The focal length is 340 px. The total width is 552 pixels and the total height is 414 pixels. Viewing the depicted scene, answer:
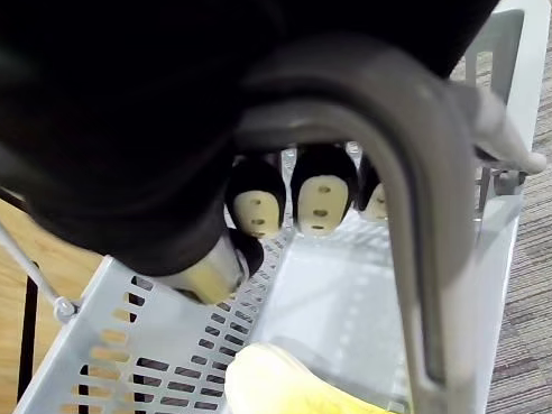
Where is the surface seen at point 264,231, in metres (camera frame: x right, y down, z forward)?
(-0.004, 0.008, 0.103)

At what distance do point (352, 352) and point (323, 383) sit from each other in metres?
0.04

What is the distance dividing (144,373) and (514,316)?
0.48 meters

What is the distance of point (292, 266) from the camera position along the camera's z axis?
381 mm

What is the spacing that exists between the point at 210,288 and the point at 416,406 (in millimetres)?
59

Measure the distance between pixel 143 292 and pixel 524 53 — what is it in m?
0.29

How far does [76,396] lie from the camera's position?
0.22m

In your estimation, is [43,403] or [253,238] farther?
[43,403]

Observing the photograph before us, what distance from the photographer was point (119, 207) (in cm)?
5.8

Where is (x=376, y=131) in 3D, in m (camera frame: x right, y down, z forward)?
(0.015, -0.011, 0.054)

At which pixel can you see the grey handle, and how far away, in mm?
(414, 210), 56 mm

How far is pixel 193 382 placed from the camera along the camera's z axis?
30.4 cm

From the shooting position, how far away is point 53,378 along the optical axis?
8.40 inches

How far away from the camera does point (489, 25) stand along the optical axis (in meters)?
0.20

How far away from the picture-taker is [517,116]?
17.5 cm

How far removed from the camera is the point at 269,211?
0.319 ft

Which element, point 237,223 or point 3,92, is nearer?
point 3,92

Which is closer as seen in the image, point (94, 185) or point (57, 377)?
point (94, 185)
